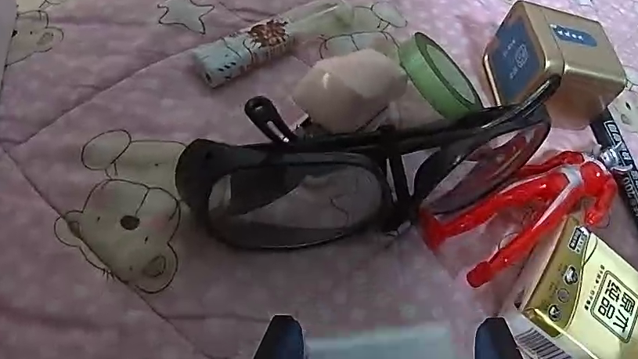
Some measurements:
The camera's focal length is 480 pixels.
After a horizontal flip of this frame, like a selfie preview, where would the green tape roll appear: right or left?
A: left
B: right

A: left

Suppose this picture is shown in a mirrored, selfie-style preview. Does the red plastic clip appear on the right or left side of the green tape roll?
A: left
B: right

A: left

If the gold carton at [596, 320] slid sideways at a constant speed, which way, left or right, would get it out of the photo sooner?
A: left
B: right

B: right

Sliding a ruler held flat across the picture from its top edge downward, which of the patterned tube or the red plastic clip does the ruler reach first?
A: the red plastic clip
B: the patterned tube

B: the patterned tube

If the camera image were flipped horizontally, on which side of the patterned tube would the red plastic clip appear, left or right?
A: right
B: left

B: left

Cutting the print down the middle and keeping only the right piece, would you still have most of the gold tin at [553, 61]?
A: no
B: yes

B: yes

